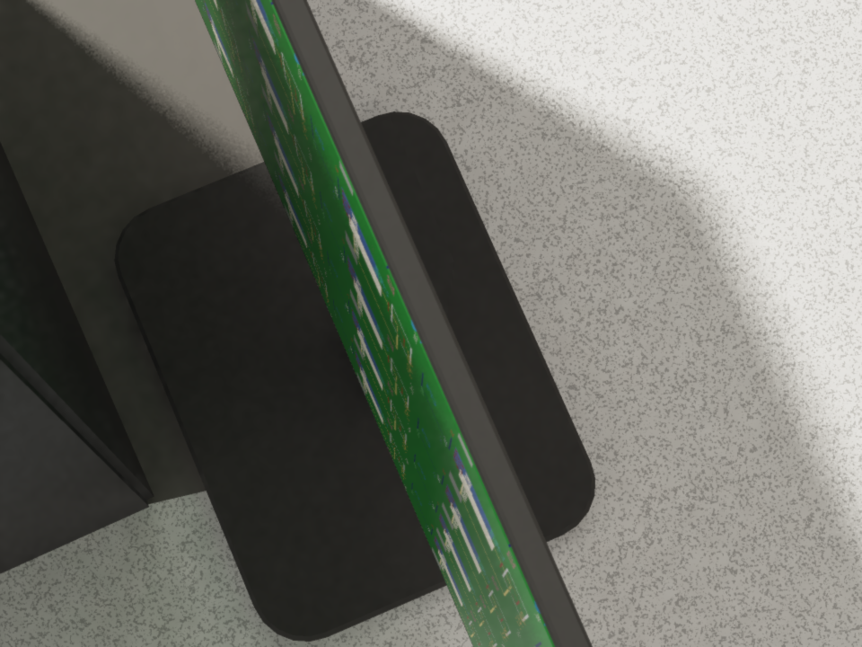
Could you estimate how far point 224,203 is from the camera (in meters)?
0.961

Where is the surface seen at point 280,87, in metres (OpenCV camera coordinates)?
(-0.047, -0.074, 0.631)

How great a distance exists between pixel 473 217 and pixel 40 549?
0.254 m

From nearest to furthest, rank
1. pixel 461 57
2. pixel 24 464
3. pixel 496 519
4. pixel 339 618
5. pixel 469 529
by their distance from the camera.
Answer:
pixel 496 519, pixel 469 529, pixel 24 464, pixel 339 618, pixel 461 57

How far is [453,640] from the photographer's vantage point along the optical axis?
0.932 meters

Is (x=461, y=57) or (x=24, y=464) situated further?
(x=461, y=57)

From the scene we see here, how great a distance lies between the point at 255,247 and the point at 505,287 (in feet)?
0.394

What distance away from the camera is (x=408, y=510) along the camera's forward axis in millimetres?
933

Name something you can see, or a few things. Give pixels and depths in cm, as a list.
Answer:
- monitor [301, 389]: 94.4 cm

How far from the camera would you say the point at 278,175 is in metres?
0.821

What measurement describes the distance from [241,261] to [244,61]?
22.5 cm

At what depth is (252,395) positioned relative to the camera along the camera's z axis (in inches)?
37.12

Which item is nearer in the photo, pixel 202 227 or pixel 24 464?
pixel 24 464

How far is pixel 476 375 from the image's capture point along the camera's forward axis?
94.7cm

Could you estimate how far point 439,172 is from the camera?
38.06 inches

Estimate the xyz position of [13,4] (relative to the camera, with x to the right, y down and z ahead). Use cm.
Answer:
(-20.5, -15.7, 99.0)

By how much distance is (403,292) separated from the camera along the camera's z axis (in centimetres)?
52.4

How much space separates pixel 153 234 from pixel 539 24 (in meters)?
0.216
